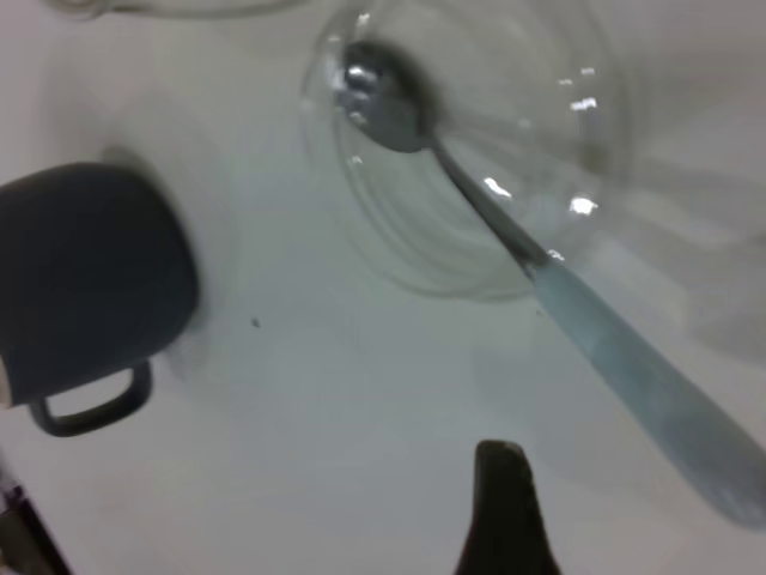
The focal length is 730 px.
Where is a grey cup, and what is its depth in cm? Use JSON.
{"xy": [90, 288], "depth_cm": 28.4}
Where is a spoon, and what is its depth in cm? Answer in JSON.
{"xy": [527, 252], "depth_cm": 19.2}
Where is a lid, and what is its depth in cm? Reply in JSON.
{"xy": [468, 144], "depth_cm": 19.1}
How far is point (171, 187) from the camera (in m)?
0.309
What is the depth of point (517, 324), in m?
0.204
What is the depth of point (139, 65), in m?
0.287
